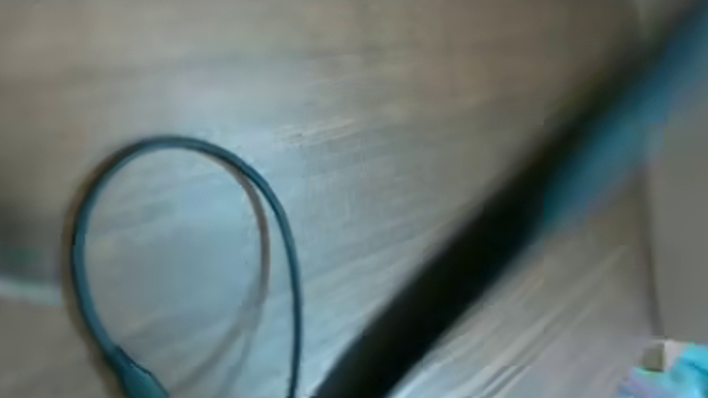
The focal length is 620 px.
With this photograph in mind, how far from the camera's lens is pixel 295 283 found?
0.364 m

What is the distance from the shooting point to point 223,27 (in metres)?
0.329

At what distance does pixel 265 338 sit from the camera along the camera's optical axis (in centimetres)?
34.5

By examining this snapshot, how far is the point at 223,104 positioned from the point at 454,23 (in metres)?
0.249

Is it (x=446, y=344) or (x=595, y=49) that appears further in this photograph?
(x=595, y=49)

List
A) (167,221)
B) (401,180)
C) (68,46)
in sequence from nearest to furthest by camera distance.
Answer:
(68,46) < (167,221) < (401,180)

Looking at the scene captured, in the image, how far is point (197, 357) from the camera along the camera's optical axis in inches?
12.18

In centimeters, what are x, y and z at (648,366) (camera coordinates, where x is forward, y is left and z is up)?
(91.9, -42.8, -24.6)

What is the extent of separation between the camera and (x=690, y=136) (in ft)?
2.741

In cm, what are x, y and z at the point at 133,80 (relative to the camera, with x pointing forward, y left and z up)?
(28.7, 10.6, 5.7)

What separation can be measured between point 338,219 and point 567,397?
0.409 m

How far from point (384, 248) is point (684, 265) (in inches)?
24.66

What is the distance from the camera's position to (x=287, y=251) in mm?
361

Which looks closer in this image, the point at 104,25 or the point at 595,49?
the point at 104,25

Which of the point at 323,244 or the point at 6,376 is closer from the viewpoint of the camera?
the point at 6,376

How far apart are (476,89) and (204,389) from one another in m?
0.341

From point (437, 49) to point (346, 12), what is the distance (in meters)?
0.106

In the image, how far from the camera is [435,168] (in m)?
0.480

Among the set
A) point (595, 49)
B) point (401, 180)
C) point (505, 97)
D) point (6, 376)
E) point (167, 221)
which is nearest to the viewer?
point (6, 376)

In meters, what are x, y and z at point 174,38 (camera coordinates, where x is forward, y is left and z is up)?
(0.306, 0.091, 0.081)

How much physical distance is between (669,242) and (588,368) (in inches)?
11.07

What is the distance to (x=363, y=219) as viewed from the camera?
413mm

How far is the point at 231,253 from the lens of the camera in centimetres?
32.9
